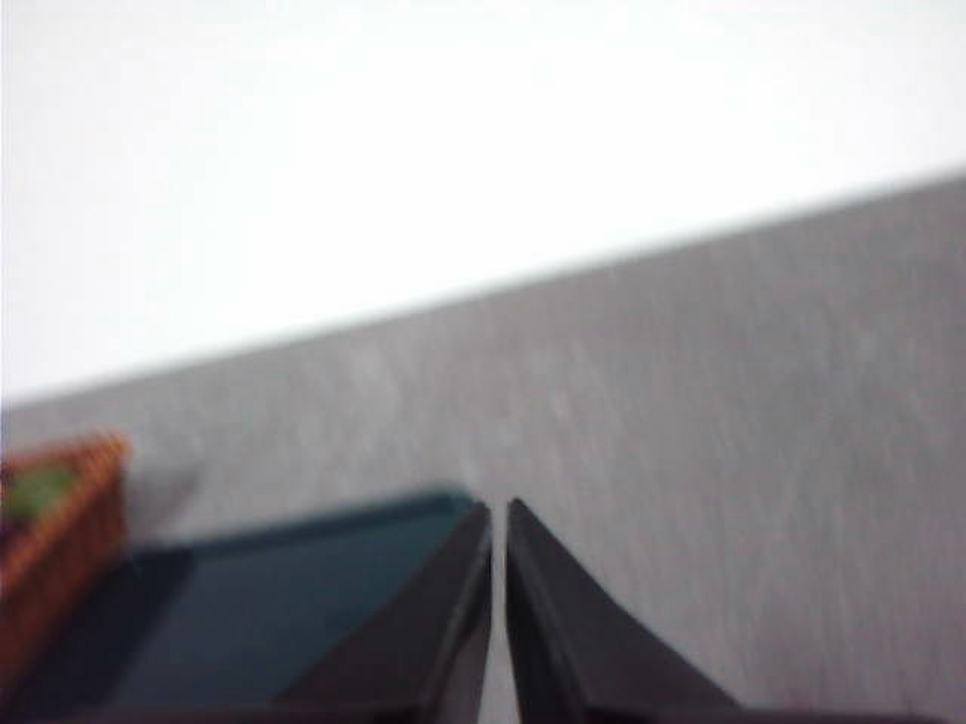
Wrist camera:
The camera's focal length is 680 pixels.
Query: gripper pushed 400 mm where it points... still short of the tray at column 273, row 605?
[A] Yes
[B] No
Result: [B]
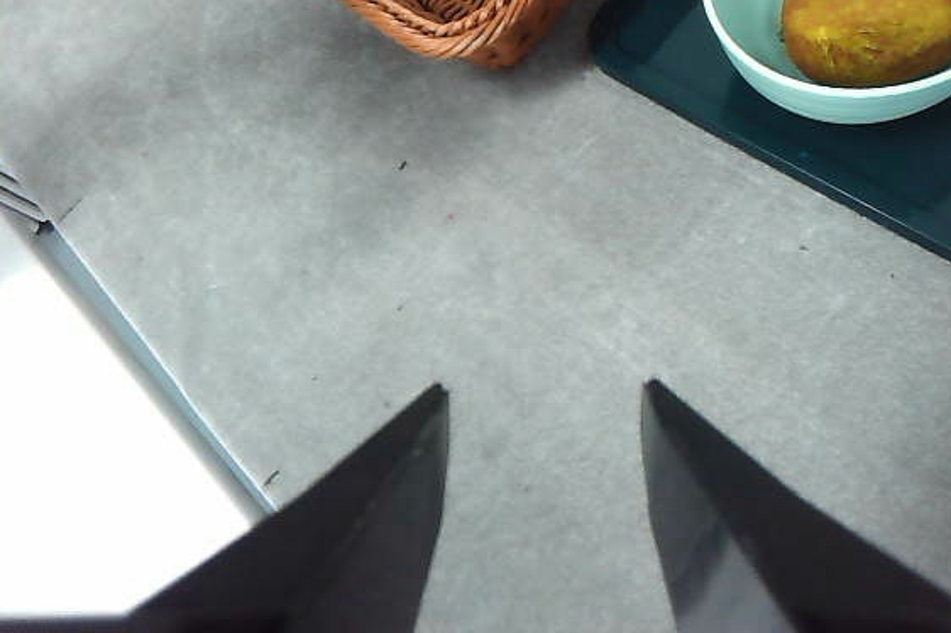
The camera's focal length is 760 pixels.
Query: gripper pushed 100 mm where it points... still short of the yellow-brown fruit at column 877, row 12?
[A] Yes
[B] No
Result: [A]
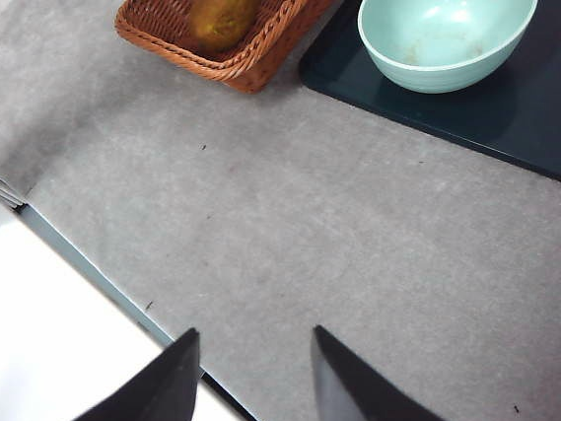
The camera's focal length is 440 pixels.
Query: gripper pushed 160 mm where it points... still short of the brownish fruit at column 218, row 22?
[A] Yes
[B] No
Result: [A]
